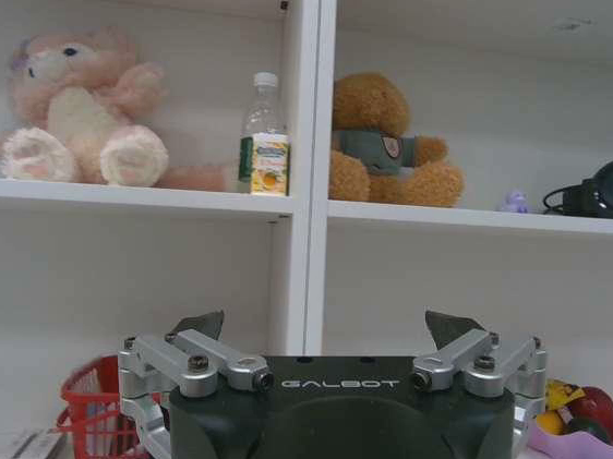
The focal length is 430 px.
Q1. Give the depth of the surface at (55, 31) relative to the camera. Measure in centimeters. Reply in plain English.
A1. The camera is separated from the surface at (55, 31) by 65 cm.

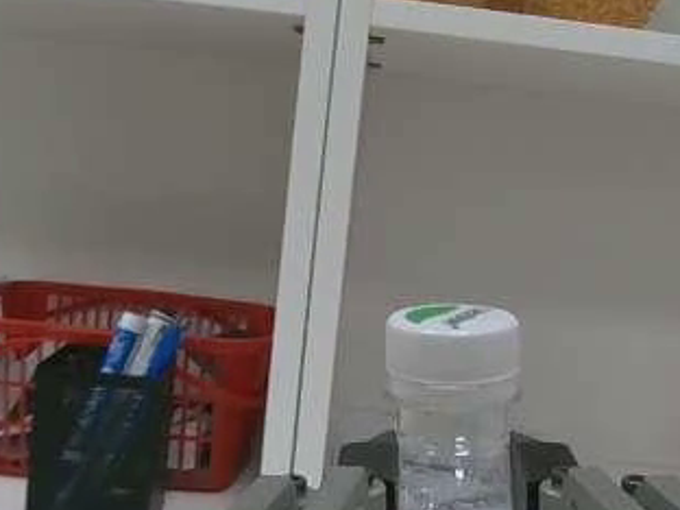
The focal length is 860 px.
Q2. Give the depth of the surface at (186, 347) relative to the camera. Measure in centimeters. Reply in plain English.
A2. The camera is separated from the surface at (186, 347) by 59 cm.

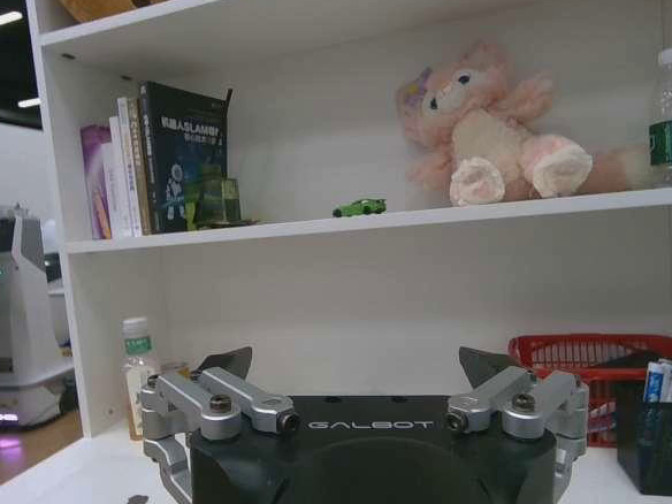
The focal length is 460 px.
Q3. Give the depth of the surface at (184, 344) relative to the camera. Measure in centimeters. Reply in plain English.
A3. The camera is separated from the surface at (184, 344) by 100 cm.

